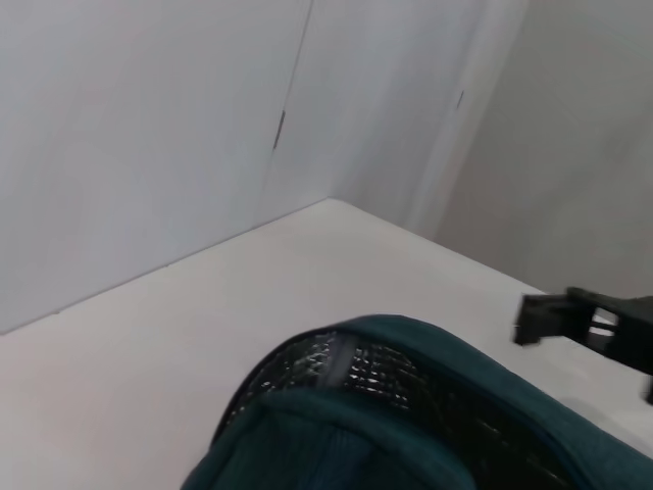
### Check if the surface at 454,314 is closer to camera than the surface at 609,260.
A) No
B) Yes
B

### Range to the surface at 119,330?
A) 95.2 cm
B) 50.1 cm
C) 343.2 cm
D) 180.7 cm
B

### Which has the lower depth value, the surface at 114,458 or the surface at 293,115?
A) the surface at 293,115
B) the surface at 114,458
B

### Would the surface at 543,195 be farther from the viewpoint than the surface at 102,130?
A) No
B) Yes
B

